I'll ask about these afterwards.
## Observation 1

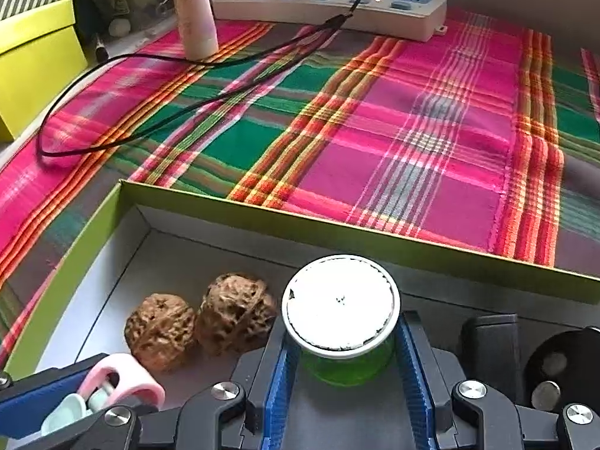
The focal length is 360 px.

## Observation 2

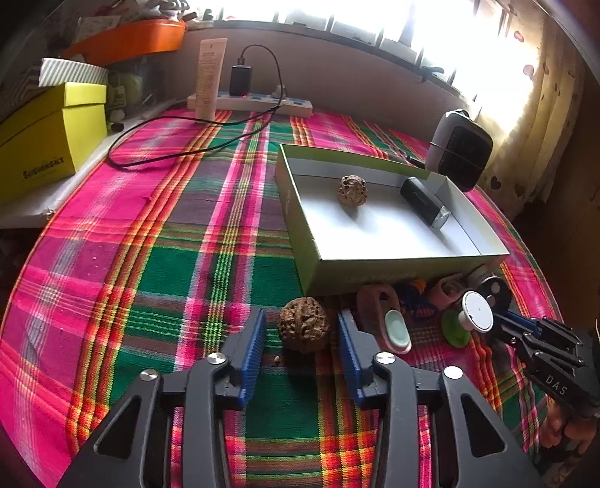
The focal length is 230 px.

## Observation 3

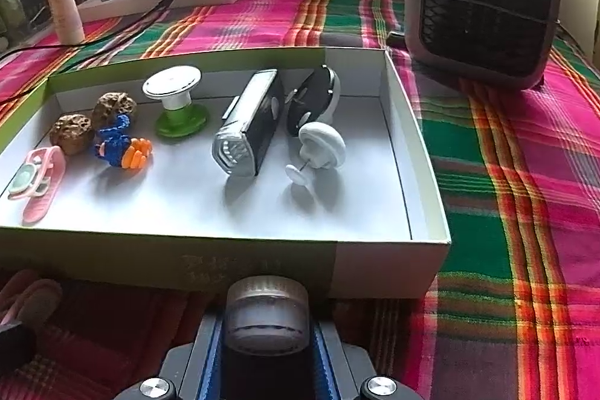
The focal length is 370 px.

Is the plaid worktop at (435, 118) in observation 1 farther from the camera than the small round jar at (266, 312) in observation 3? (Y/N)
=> Y
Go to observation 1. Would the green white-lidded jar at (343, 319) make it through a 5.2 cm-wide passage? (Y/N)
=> Y
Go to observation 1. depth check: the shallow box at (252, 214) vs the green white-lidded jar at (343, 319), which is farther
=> The shallow box
